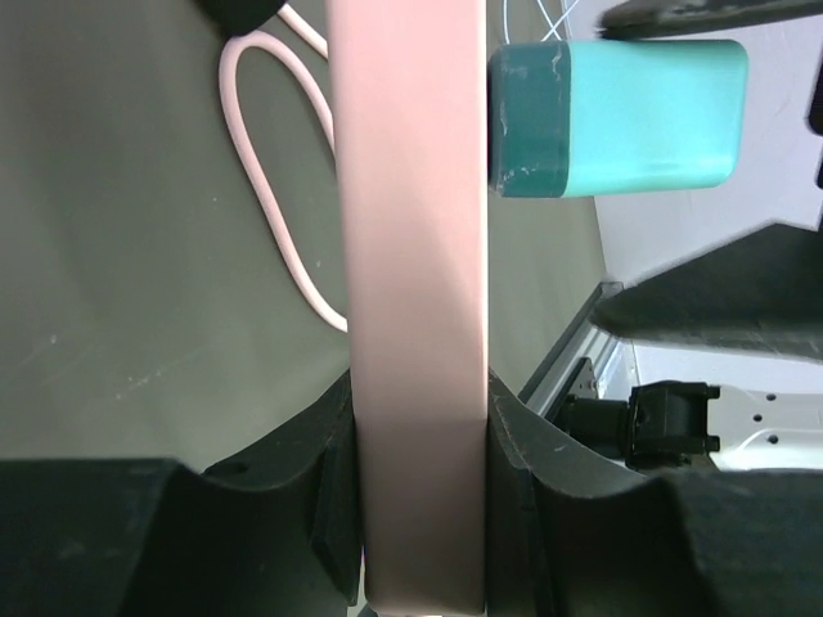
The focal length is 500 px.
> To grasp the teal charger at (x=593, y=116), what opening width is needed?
About 0.025 metres.
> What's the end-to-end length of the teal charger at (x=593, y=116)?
About 0.044 metres.
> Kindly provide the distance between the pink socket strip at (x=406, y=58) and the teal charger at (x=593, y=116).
About 0.033 metres.
